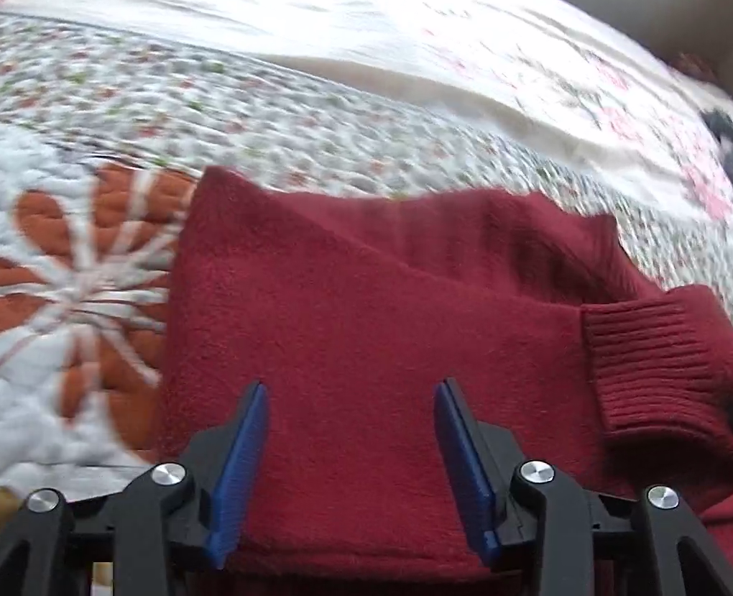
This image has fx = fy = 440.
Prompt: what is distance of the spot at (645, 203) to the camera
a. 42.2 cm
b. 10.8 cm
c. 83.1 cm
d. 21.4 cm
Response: a

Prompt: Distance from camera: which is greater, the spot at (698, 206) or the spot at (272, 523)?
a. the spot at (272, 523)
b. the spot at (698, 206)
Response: b

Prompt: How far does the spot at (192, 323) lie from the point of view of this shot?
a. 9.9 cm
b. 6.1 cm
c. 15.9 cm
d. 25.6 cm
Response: c

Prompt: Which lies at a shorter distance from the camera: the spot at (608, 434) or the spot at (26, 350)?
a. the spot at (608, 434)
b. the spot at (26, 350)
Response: b

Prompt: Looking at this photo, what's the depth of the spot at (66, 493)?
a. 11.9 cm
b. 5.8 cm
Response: a

